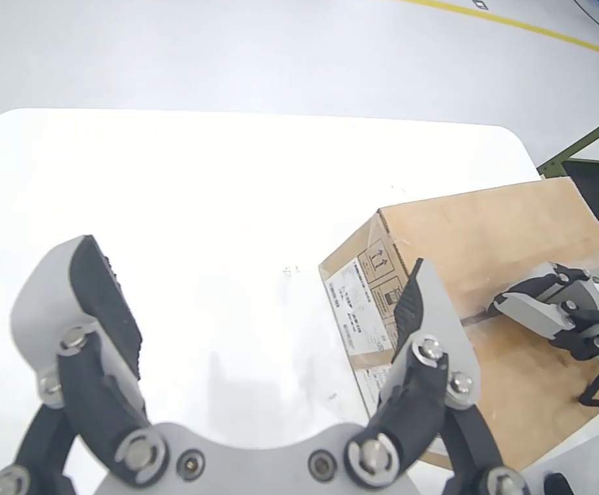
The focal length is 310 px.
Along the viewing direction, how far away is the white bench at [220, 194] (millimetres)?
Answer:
441 mm
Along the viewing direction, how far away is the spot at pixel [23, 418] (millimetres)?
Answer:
271 mm
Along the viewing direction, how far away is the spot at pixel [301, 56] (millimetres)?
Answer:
1580 mm
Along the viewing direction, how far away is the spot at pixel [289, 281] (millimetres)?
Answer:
426 mm
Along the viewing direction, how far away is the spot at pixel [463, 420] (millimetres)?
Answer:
86 mm
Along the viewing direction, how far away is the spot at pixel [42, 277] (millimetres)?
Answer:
80 mm
